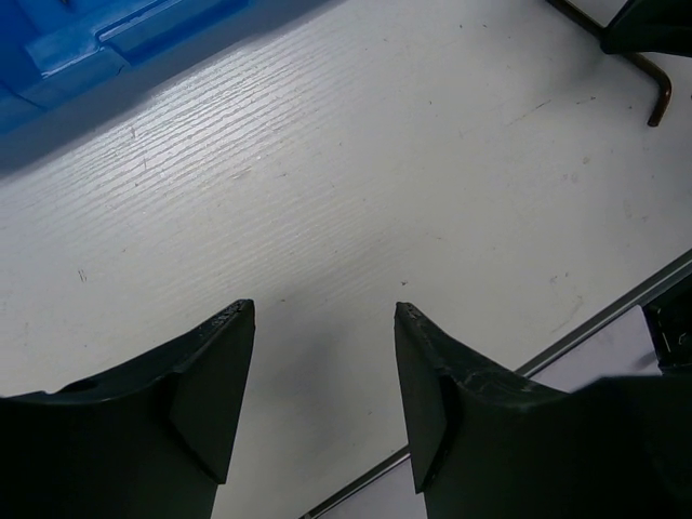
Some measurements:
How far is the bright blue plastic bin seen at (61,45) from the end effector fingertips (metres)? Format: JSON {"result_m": 0.150}
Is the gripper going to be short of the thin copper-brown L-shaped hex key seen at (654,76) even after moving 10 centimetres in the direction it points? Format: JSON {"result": true}
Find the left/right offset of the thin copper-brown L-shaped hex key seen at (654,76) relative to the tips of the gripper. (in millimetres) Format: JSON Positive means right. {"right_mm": 227}
